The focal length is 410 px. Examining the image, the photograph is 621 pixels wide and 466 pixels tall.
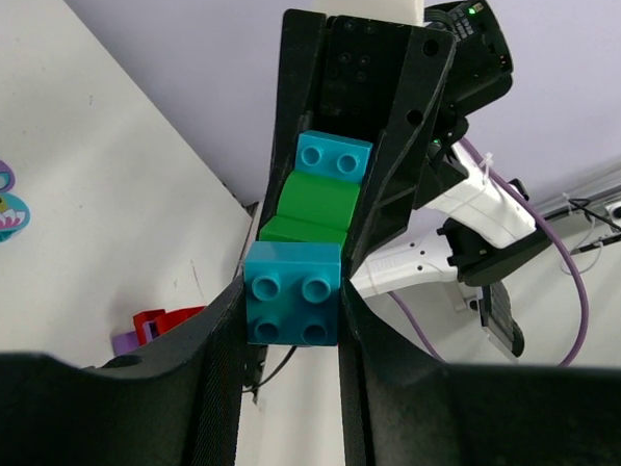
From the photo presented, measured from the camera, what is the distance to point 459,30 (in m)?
0.257

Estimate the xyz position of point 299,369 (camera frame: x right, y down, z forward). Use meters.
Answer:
(-0.021, 0.253, 0.750)

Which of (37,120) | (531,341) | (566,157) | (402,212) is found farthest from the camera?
(531,341)

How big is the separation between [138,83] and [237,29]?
0.200 metres

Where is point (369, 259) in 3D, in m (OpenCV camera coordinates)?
(0.082, 0.037, 0.565)

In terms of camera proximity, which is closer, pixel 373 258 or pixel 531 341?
pixel 373 258

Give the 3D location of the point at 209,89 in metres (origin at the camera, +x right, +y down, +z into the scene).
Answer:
(-0.175, -0.248, 0.705)

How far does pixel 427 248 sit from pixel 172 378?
0.518m

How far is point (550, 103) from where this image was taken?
69.9cm

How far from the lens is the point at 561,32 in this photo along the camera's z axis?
0.630 m

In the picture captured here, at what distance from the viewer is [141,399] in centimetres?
5.2

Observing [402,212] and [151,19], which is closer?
[402,212]

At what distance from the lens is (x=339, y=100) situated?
21.4 centimetres

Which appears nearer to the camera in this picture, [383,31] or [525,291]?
[383,31]

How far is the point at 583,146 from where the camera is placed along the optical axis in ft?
2.447

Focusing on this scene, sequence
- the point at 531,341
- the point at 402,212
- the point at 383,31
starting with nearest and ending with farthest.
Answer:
the point at 383,31 → the point at 402,212 → the point at 531,341

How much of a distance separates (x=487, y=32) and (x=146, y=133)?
0.536 metres

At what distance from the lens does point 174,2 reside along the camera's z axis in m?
0.623

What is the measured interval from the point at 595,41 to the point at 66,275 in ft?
2.681

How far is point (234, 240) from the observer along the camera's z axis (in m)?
0.736

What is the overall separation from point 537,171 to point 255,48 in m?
0.570

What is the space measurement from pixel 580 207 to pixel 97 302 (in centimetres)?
78.4

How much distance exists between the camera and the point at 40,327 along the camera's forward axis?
38.4 cm
